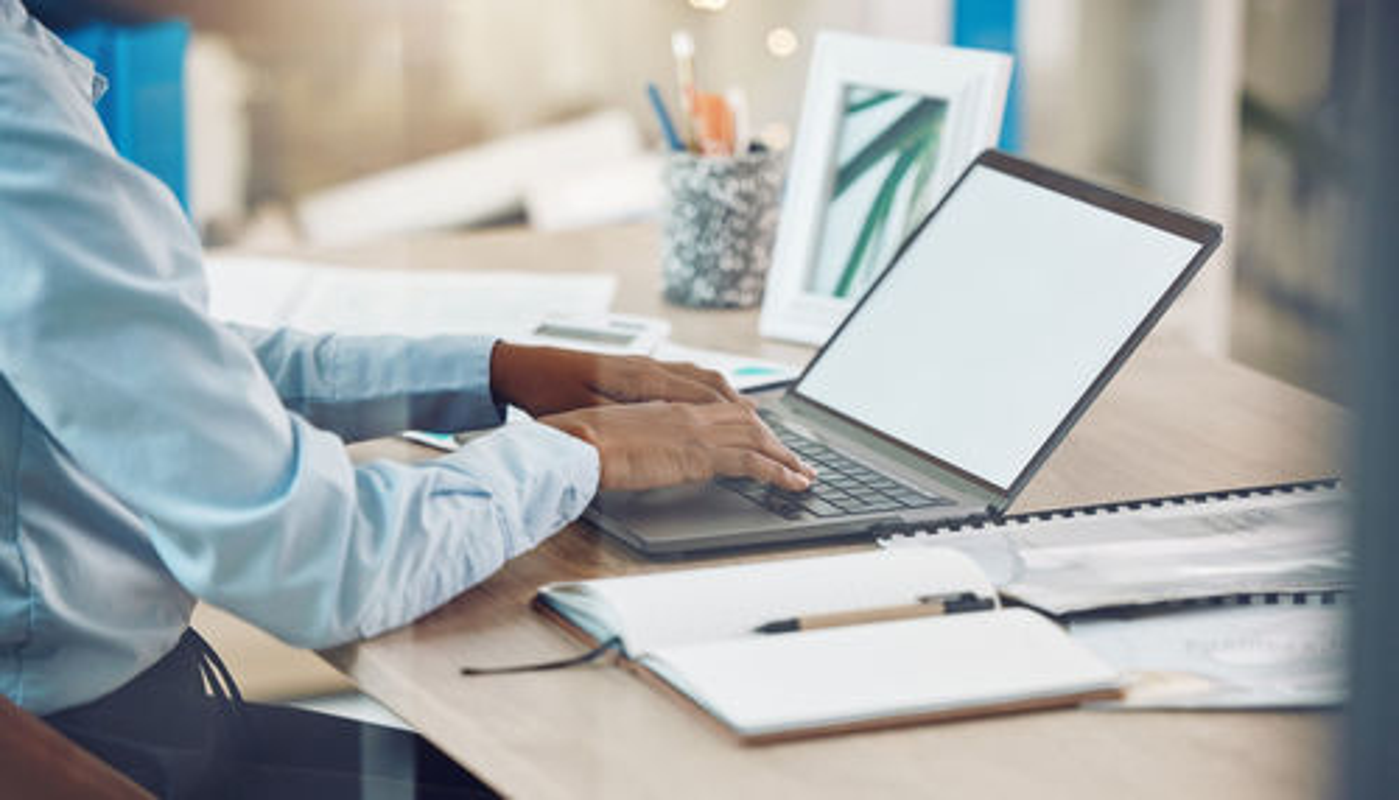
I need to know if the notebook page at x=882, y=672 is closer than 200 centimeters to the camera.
yes
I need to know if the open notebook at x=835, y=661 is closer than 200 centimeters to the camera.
yes
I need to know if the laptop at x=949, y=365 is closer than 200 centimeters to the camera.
yes
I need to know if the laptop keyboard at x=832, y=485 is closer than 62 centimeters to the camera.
no
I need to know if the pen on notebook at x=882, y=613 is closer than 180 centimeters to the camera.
yes
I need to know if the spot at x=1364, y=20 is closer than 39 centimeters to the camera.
no
